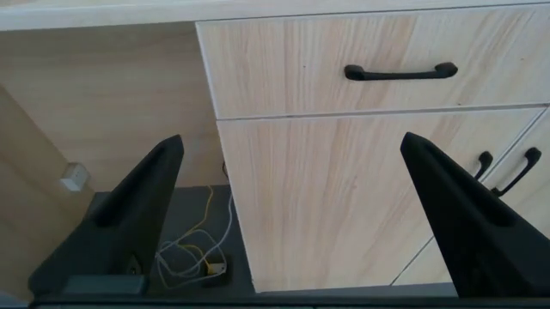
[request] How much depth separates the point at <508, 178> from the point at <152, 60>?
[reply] 10.7 inches
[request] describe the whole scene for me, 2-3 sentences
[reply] Two dark gripper fingers frame a view of light wood-grain cabinetry with dark handles. To the left is an open space under a countertop, with a tangle of loose cables lying on a dark surface at the bottom. Nothing is held between the fingers.
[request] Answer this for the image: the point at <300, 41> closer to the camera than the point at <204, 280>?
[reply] yep
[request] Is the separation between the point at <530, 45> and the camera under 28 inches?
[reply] yep
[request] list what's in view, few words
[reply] wood-grain cabinet fronts, dark handles, countertop edge, loose cables, small pale block, gripper fingers
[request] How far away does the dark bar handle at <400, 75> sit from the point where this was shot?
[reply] 12.8 inches
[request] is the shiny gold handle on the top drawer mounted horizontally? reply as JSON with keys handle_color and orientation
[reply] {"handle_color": "black, not gold", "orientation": "horizontal"}
